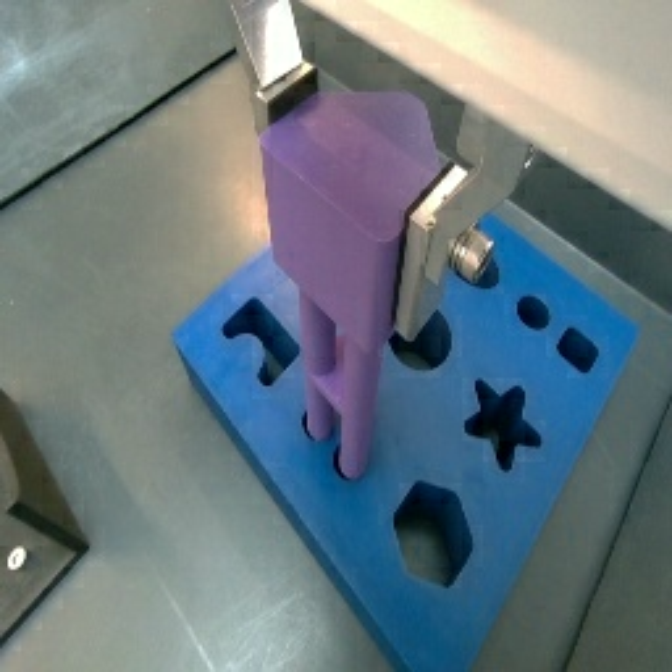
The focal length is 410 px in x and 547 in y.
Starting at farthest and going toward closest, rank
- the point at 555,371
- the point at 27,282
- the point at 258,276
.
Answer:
the point at 27,282, the point at 258,276, the point at 555,371

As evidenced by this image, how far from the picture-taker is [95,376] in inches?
12.45

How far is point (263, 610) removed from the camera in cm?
24.7

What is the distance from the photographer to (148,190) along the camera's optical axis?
405 millimetres

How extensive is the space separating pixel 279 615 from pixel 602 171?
24.4 cm

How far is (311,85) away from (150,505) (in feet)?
0.767

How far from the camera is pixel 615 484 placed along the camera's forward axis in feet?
0.910

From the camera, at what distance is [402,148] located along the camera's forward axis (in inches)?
4.82

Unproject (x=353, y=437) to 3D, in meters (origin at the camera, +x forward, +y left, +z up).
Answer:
(0.193, -0.012, -0.036)

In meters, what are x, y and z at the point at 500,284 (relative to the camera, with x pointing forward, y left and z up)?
(0.289, -0.121, 0.027)

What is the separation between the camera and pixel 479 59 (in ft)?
0.233

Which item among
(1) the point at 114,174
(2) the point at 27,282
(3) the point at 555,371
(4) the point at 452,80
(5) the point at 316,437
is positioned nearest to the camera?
(4) the point at 452,80

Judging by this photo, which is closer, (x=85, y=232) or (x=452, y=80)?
(x=452, y=80)

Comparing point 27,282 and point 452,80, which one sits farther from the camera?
point 27,282

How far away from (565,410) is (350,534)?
0.469ft

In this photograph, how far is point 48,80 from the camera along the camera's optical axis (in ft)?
1.351

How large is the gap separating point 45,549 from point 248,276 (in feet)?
0.600

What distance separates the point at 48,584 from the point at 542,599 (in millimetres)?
302

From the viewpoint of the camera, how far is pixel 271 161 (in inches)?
4.90

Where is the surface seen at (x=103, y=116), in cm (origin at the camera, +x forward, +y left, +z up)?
(43.6, 24.1, 17.7)

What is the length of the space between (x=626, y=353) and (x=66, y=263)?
0.445 metres

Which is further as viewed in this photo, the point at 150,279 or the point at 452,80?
the point at 150,279

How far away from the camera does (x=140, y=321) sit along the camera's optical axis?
33.8cm
